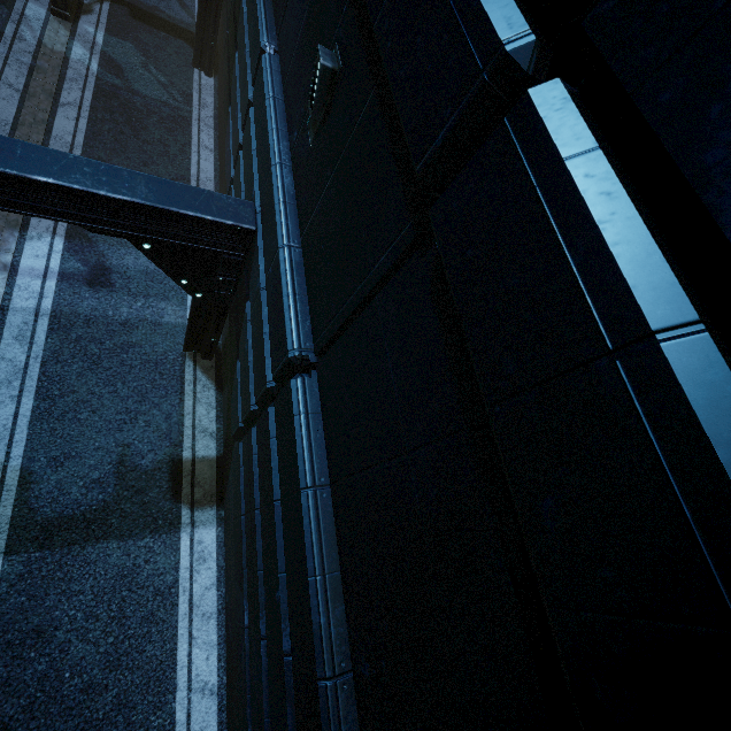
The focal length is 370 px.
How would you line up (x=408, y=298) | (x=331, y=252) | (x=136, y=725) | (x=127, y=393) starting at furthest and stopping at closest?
(x=127, y=393) > (x=136, y=725) > (x=331, y=252) > (x=408, y=298)

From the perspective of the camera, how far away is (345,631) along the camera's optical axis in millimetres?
3180

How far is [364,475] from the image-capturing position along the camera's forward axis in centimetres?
294

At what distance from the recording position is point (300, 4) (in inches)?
204

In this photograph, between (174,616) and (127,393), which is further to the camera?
(127,393)

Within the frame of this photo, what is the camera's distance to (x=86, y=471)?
7515 mm

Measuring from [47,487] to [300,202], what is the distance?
7.36 m

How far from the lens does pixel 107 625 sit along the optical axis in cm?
674

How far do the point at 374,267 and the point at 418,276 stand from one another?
2.08 ft

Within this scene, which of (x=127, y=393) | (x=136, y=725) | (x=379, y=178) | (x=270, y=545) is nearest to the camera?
(x=379, y=178)

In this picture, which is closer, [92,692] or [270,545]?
[270,545]

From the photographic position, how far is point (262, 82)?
611 cm

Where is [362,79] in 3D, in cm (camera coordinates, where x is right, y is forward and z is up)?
(-3, 335, 260)

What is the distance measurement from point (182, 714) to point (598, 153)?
9.89 meters

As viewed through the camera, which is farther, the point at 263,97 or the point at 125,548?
the point at 125,548

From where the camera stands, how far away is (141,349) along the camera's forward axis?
29.5 ft

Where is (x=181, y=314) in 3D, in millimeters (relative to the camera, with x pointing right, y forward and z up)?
(-4934, 9816, 1368)

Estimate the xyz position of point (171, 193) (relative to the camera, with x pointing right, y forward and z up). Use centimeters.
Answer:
(-282, 535, 250)

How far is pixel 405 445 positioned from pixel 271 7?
28.9 feet

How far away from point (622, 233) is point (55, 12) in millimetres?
18643

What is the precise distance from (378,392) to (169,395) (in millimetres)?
7733

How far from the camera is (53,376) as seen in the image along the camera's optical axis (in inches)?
312

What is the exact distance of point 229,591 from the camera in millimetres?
7362
